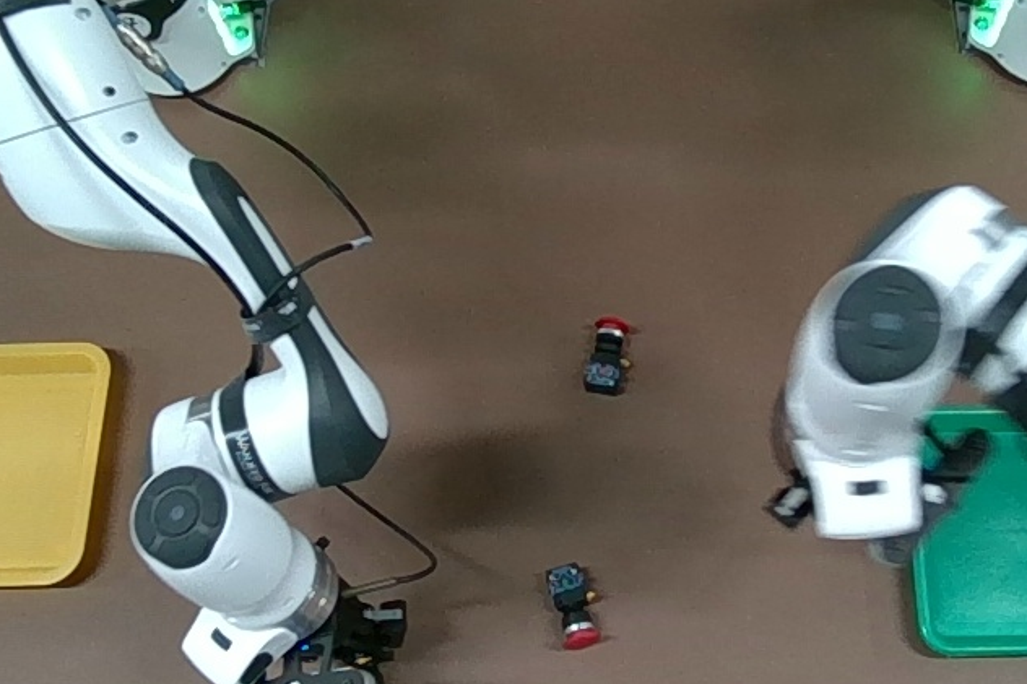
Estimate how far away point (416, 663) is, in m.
1.05
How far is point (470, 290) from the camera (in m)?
1.19
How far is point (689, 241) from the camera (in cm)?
119.8
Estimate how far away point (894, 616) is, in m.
1.05
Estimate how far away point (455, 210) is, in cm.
122.4
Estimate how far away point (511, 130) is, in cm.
125.0
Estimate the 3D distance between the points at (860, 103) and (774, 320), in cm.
31.2
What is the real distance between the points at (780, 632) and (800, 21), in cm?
74.9
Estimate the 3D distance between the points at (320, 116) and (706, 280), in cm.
50.7
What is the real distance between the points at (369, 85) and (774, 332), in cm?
57.6
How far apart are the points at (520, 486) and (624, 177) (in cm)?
38.5
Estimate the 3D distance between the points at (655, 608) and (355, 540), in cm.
31.7
